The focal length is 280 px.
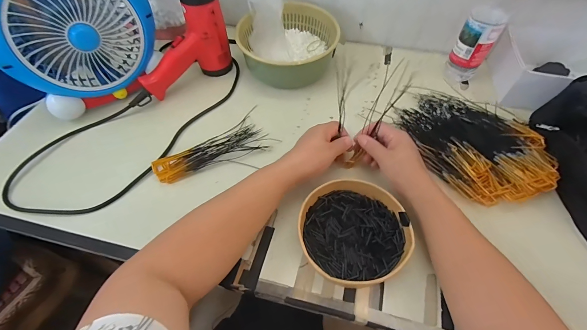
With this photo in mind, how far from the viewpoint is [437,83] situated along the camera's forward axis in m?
0.591

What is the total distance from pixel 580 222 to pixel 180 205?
23.39 inches

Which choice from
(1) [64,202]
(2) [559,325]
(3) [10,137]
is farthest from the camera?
(3) [10,137]

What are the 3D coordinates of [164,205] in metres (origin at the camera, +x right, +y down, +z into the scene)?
(-0.199, 0.062, 0.431)

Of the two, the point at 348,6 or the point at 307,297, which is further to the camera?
the point at 348,6

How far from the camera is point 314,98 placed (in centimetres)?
57.0

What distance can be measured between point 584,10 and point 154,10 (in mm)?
845

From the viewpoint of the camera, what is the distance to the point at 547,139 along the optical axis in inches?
17.55

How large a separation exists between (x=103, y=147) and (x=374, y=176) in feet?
1.575

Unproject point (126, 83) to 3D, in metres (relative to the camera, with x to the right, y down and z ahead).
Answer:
(-0.326, -0.160, 0.544)

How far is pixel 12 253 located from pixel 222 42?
25.89 inches

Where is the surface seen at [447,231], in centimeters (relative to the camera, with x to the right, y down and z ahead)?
(18.7, 8.0, 33.8)

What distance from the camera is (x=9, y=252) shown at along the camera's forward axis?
24.50 inches

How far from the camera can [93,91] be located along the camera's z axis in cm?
51.5

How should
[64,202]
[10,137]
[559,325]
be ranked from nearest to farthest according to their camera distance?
[559,325]
[64,202]
[10,137]

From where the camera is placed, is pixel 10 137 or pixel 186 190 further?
pixel 10 137

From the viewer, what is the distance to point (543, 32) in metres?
0.556

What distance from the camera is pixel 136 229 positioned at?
409 millimetres

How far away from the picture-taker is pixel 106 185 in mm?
481

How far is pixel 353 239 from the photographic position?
37.3 centimetres

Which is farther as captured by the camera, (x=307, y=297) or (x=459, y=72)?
(x=459, y=72)

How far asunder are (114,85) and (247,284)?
0.447m

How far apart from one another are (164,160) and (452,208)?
423 millimetres
